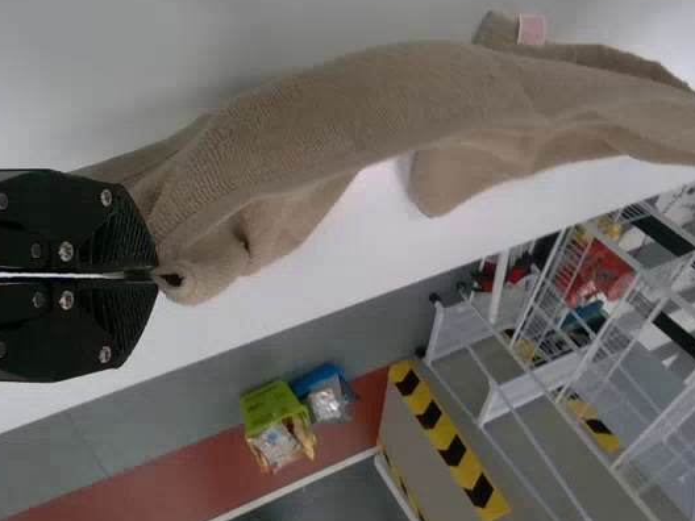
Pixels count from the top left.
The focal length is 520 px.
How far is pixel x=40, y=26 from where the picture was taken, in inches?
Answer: The camera is 12.0 inches from pixel x=40, y=26.
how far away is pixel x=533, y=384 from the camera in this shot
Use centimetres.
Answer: It's roughly 216.3 centimetres from the lens.
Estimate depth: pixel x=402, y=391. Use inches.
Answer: Pixel x=402, y=391 sits about 96.5 inches away.
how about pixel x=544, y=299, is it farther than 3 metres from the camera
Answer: No
